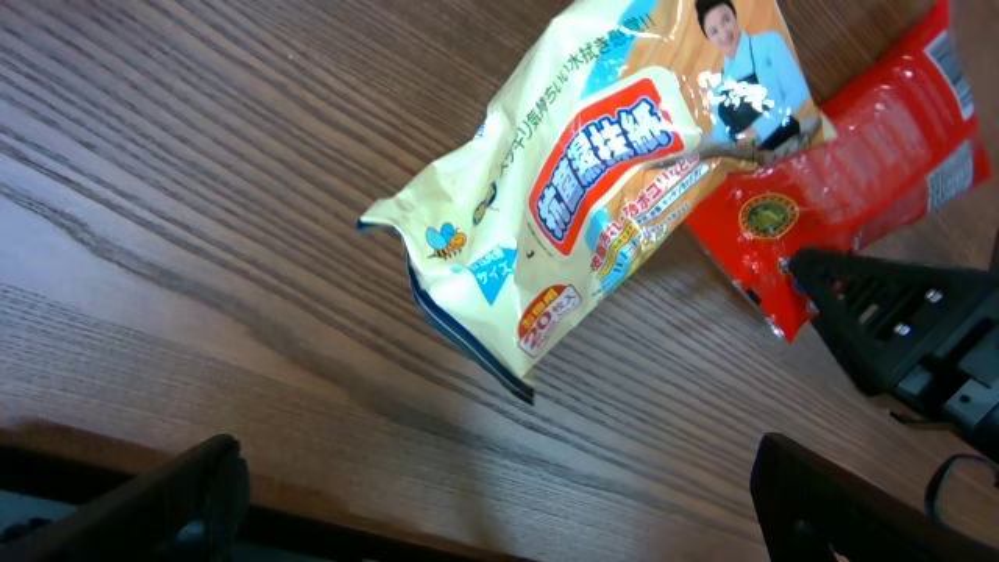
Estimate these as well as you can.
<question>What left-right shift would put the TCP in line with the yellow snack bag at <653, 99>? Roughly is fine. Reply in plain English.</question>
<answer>My estimate is 64 mm right.</answer>
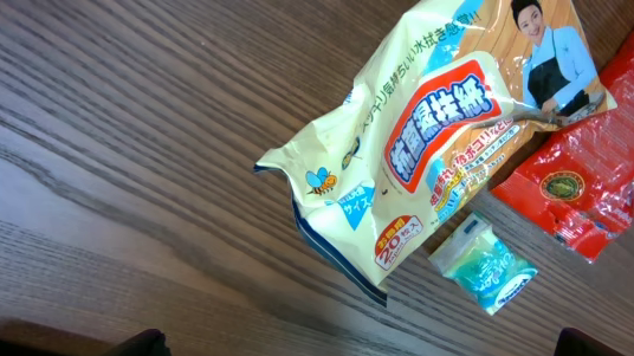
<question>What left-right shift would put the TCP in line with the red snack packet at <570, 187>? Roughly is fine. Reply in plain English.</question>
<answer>My estimate is 147 mm right.</answer>
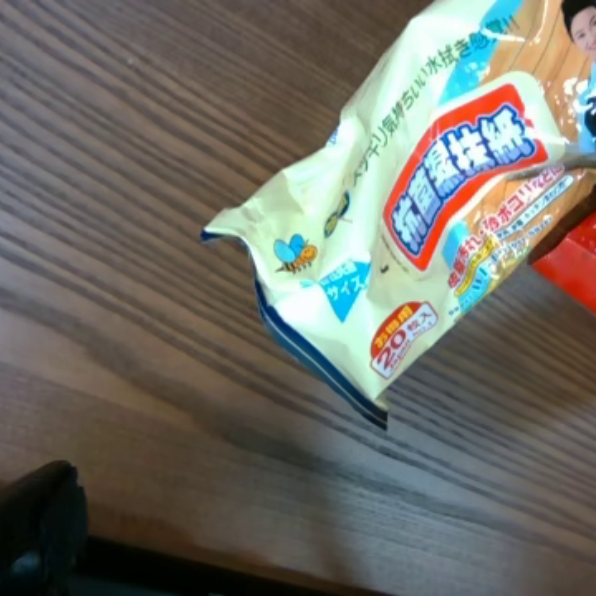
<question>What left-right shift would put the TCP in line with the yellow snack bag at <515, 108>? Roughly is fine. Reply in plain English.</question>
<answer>My estimate is 64 mm right.</answer>
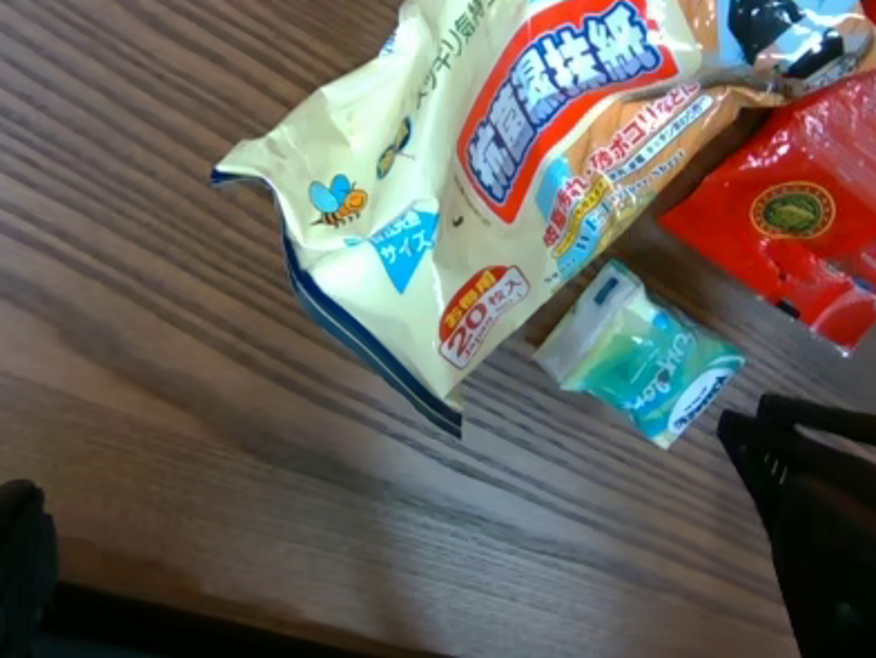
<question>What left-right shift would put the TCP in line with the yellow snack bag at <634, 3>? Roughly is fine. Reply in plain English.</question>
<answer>My estimate is 64 mm right.</answer>
